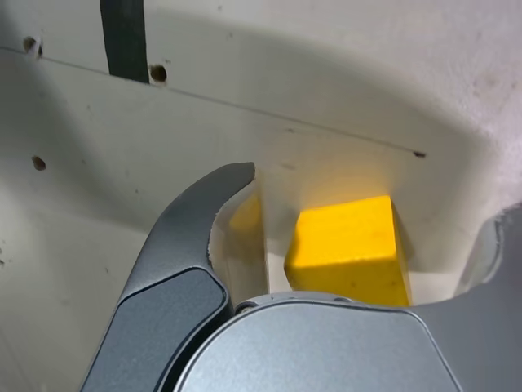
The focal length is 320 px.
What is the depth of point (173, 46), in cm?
12.7
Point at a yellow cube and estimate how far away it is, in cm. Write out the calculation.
Position in the image: (345, 252)
Edge pixels: (286, 270), (400, 249)
Size in pixels = sqrt((400 - 286)^2 + (270 - 249)^2) = 116 px
Actual size ≈ 4.2 cm
Distance from the camera = focal length * actual size / size in pixels = 320 * 4.2 / 116 = 11.6 cm
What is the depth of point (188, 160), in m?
0.15
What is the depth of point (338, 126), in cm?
12.5
